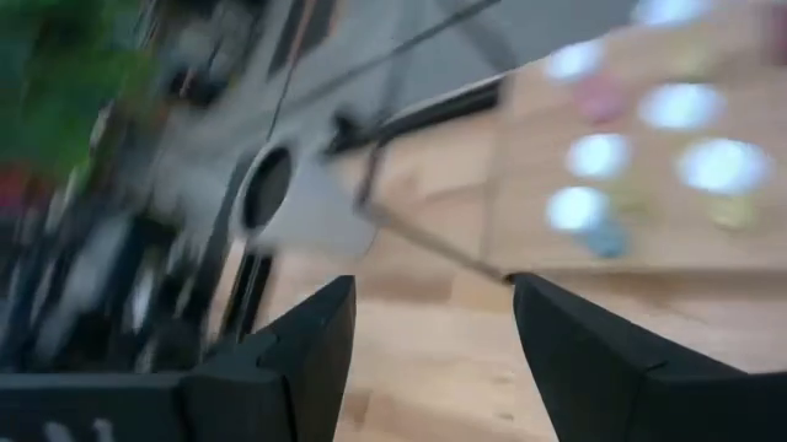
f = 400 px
Q1. Align with the round white cap at <578, 206>: left or right?
A1. Right

Q2. 20 centimeters forward along the gripper axis — would that still leave it short of the round white cap at <578, 206>? Reply YES or NO.
A2. NO

